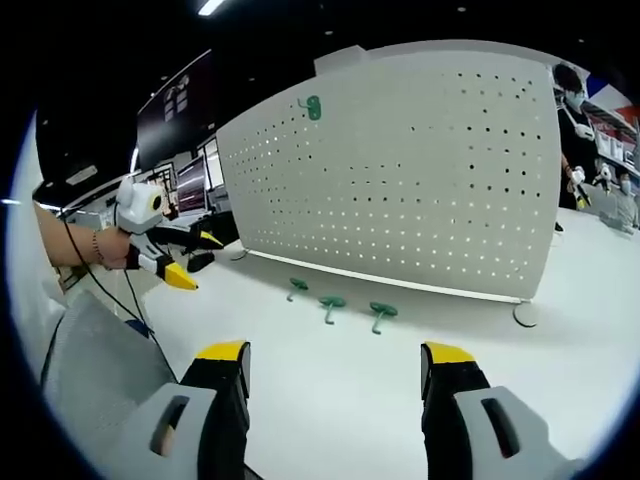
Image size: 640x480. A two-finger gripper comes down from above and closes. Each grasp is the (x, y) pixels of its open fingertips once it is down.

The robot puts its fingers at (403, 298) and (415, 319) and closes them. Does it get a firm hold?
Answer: No

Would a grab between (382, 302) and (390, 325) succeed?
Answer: Yes

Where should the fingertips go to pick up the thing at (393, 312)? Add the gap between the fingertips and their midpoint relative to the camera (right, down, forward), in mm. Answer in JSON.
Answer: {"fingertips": [[359, 325], [398, 302]], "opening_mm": 75, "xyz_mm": [71, 100, 298]}

